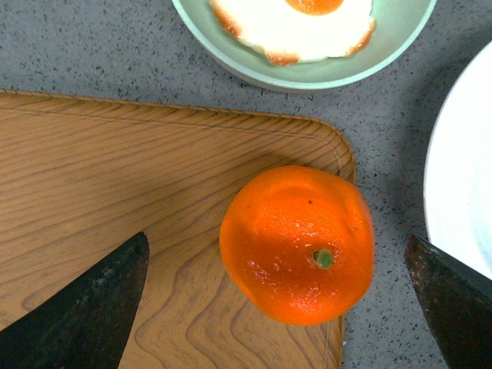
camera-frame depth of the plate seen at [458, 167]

175 millimetres.

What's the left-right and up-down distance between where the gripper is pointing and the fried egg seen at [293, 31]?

Right: 17 millimetres and up: 58 millimetres.

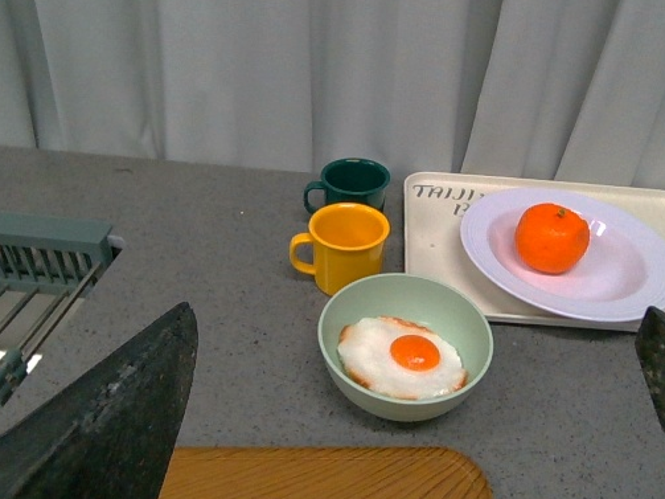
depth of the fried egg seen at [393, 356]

428 millimetres.

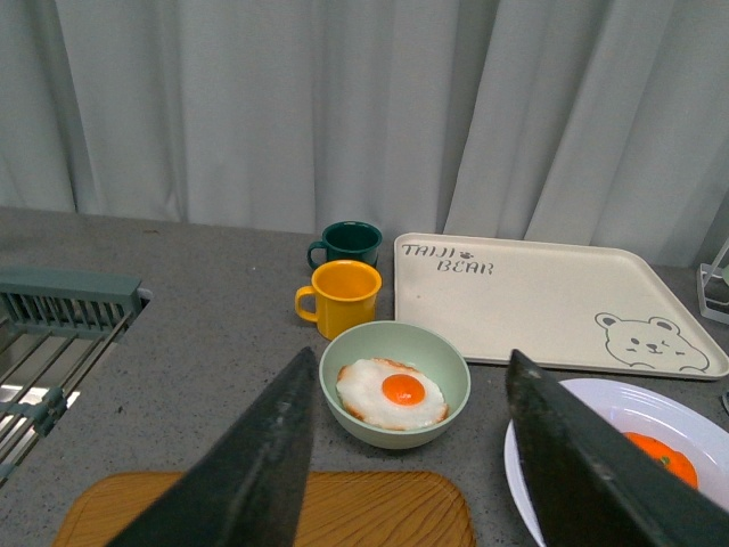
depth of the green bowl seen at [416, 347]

461 millimetres.

